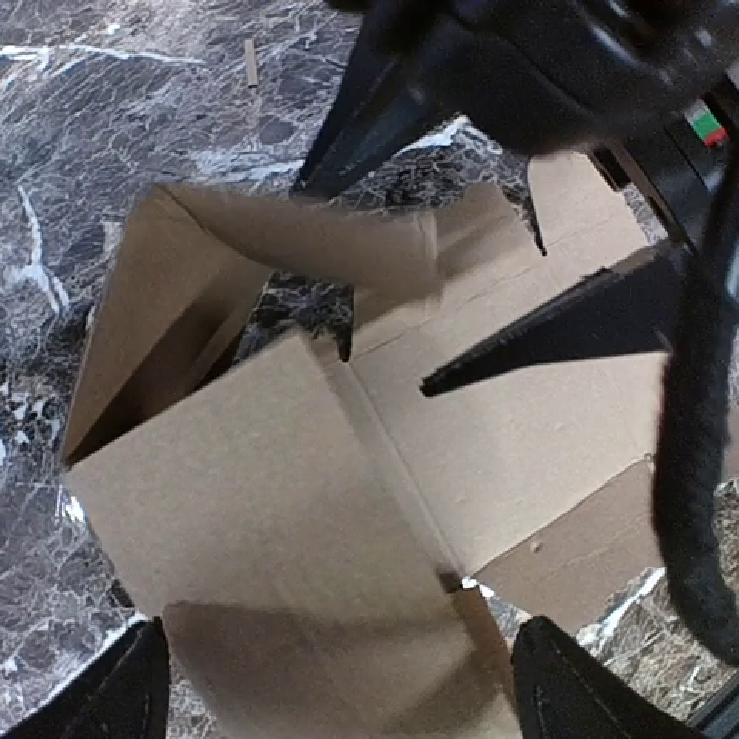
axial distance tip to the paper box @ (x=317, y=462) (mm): 20
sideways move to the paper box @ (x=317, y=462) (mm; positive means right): -6
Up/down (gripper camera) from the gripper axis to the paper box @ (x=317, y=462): up
